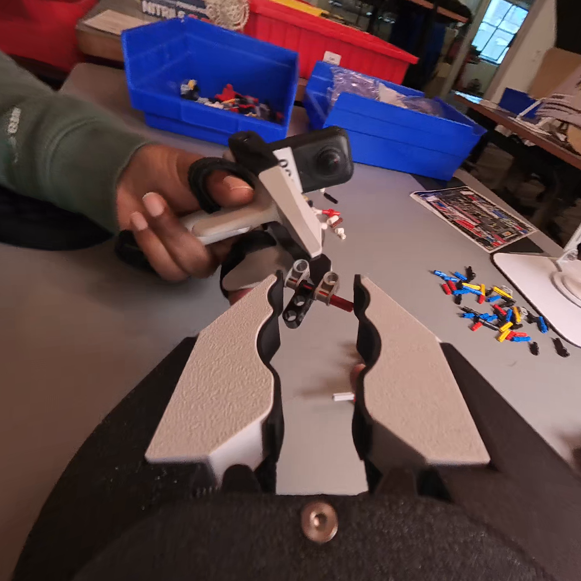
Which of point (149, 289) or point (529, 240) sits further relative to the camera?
point (529, 240)

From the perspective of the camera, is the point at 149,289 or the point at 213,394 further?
the point at 149,289

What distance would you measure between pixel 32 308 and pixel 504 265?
1.650ft

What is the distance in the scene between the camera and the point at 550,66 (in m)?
1.591

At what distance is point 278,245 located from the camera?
0.203 meters

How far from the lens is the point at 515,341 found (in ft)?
0.971

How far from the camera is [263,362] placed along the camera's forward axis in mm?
86

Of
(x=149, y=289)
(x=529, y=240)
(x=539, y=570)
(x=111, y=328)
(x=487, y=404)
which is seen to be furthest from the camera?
(x=529, y=240)

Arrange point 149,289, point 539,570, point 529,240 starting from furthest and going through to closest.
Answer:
point 529,240
point 149,289
point 539,570

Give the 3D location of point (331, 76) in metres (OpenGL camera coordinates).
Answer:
(0.086, 0.428, -0.636)

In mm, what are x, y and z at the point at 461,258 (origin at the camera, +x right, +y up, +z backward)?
(233, 43, -398)

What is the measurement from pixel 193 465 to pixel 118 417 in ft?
0.076

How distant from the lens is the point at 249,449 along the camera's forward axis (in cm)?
6.8

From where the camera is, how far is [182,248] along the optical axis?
213mm

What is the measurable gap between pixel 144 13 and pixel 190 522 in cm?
114.5

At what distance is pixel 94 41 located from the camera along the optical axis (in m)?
0.599

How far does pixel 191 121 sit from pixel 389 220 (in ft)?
0.998

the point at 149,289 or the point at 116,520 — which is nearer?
the point at 116,520

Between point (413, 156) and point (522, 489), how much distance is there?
60.7cm

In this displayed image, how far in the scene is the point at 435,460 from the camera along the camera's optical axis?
2.29 inches

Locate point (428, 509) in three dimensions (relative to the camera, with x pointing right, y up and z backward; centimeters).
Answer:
(2.3, -3.6, -4.7)

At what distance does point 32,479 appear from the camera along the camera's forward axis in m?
0.159

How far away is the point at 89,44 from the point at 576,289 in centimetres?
87.7
